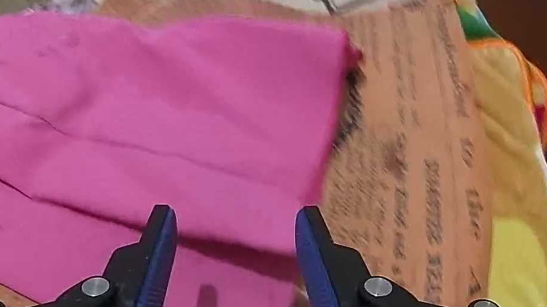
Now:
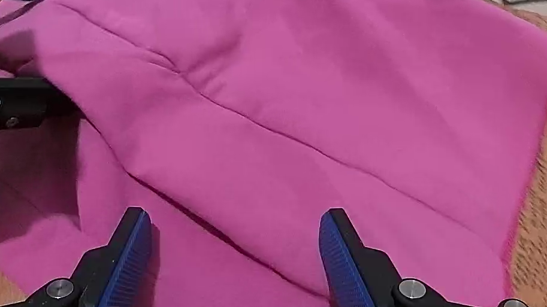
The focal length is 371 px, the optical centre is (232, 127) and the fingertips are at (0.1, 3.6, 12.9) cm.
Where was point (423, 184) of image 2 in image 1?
[224, 157]
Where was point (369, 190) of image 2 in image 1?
[181, 169]
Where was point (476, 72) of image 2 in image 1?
[268, 73]
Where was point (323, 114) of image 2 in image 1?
[148, 128]
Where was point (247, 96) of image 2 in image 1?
[97, 127]
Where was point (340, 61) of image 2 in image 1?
[167, 91]
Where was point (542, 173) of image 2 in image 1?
[360, 132]
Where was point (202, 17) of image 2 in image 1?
[65, 83]
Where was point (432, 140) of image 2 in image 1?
[232, 128]
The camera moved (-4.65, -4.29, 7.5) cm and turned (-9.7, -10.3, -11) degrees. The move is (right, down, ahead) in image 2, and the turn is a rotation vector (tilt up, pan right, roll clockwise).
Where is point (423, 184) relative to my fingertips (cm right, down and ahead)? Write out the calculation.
Match in image 1: (224, 157)
Lens distortion: too large to triangulate
Depth by eye ~ 14.1 cm
Right of the camera ~ 8.1 cm
Down from the camera ~ 2.4 cm
From the fingertips = (right, down, depth) - fingertips = (8.1, 2.4, 14.1) - (0.1, 3.6, 12.9) = (8.0, -1.2, 1.2) cm
Between the fingers? no
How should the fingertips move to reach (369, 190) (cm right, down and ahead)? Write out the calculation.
Match in image 1: (181, 169)
Lens distortion: too large to triangulate
Depth by eye ~ 13.9 cm
Right of the camera ~ 5.5 cm
Down from the camera ~ 2.5 cm
From the fingertips = (right, down, depth) - fingertips = (5.5, 2.5, 13.9) - (0.1, 3.6, 12.9) = (5.4, -1.1, 1.0) cm
Between the fingers? no
